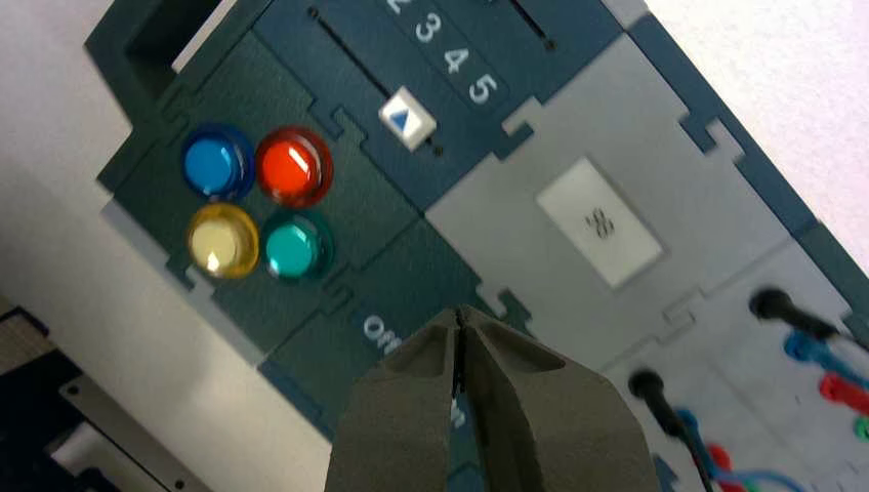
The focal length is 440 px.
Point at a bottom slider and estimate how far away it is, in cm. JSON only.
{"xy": [409, 118], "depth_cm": 15.6}
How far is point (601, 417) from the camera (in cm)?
7.3
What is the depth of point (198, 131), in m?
0.179
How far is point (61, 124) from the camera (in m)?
0.285
